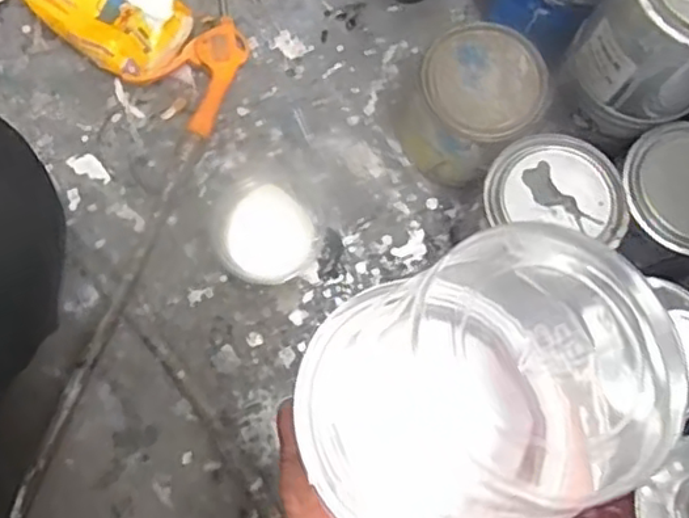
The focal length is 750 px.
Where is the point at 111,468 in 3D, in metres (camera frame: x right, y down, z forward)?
(-0.209, 0.184, 0.676)

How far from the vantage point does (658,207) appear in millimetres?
634

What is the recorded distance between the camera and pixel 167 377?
2.272 feet

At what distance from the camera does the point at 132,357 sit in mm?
689

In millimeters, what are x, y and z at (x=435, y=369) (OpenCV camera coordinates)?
(25, 31, 229)

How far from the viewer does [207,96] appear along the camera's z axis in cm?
73.6

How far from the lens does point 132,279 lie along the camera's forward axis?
2.255 feet

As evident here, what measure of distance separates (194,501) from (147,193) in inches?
11.29

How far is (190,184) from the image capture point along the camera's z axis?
0.734 m

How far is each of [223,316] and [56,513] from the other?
0.220m

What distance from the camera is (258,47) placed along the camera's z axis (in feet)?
2.514

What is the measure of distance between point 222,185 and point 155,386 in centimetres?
20.1

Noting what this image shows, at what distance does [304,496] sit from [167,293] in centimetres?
47.7

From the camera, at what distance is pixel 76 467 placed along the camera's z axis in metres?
0.670

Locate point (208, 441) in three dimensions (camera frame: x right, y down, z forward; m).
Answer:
(-0.125, 0.161, 0.689)

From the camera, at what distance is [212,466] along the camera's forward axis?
0.684 metres

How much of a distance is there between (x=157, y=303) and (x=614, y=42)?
17.49 inches
